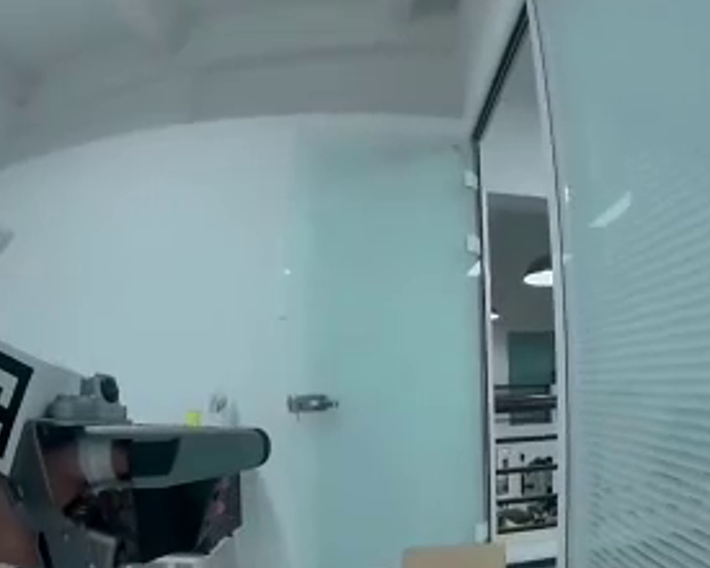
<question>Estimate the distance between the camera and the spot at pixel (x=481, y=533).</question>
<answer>1.54 m</answer>
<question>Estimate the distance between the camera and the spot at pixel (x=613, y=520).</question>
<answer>0.53 m</answer>
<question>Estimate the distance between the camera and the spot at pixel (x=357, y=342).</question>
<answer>1.79 m</answer>
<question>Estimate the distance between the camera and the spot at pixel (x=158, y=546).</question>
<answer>0.22 m</answer>
